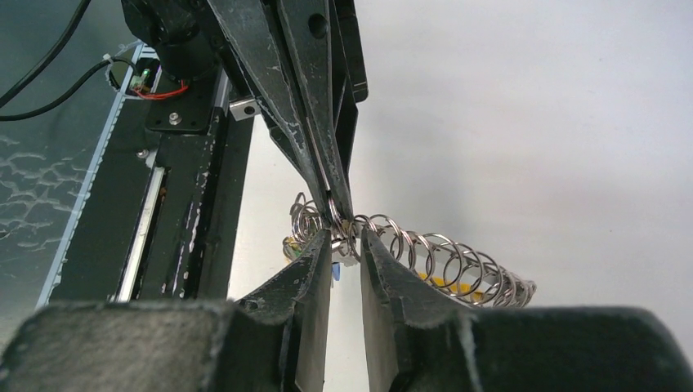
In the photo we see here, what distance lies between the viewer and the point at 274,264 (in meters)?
0.35

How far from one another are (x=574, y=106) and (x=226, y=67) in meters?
0.46

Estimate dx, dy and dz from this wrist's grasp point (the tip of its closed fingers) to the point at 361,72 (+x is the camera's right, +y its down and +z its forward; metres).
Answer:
(0.008, -0.085, 0.042)

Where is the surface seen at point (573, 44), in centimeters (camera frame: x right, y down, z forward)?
(33.3, -22.6, 51.7)

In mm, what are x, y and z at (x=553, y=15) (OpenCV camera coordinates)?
(319, -282, 544)

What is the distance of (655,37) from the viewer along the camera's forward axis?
534 millimetres

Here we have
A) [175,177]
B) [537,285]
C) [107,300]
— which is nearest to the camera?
[107,300]

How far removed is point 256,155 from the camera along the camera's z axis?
1.327 ft

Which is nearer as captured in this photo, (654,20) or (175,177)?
(175,177)

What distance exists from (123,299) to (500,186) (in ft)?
1.33

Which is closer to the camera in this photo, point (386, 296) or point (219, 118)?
point (386, 296)

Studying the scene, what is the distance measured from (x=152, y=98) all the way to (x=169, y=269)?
0.703 ft

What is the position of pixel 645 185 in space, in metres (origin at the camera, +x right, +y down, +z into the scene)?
(0.353, -0.013, 0.415)

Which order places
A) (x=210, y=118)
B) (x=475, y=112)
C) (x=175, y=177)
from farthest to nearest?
(x=475, y=112)
(x=210, y=118)
(x=175, y=177)

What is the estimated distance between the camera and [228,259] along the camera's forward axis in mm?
357

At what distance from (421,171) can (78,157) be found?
1.261 feet

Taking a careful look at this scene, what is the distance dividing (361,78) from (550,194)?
31.4cm

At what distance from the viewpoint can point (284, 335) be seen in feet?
0.14

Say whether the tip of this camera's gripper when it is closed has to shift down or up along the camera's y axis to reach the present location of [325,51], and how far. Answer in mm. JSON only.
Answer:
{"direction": "up", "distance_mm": 77}

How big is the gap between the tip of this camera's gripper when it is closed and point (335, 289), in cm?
20.7

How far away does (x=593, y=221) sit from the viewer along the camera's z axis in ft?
1.28

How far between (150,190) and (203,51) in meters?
0.17

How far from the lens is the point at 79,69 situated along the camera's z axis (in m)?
0.44

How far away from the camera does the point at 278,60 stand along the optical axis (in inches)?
5.62

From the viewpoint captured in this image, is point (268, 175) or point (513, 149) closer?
point (268, 175)

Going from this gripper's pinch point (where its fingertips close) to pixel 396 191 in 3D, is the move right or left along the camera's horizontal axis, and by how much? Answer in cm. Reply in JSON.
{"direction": "right", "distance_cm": 5.4}

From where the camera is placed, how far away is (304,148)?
148 mm
